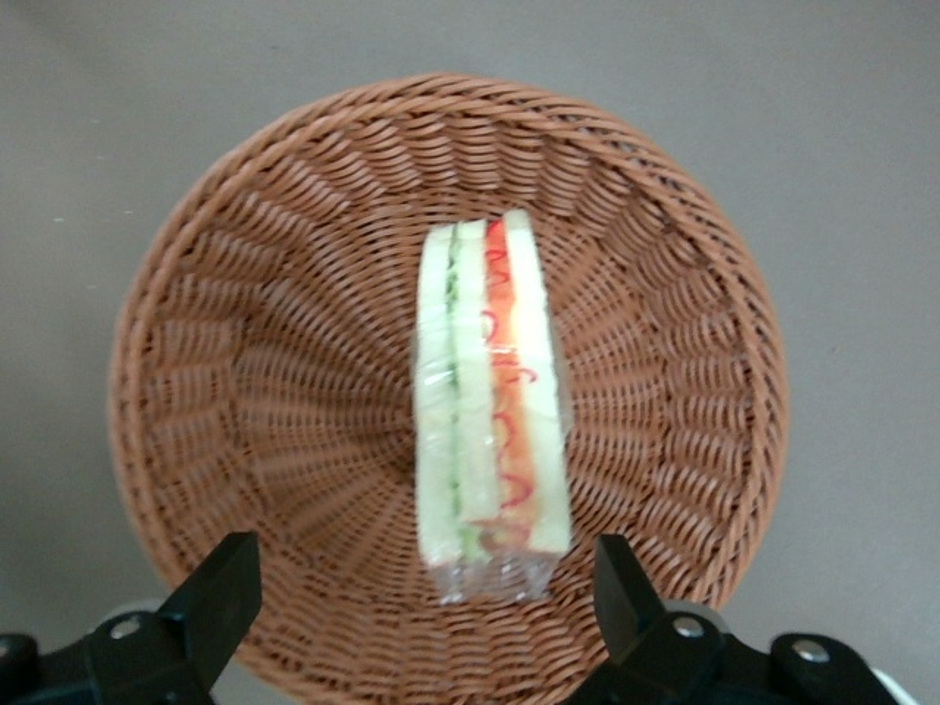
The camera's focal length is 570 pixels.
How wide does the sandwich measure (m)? About 0.052 m across.
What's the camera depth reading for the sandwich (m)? The depth is 0.192 m.
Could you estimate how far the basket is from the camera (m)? I'd estimate 0.281 m.
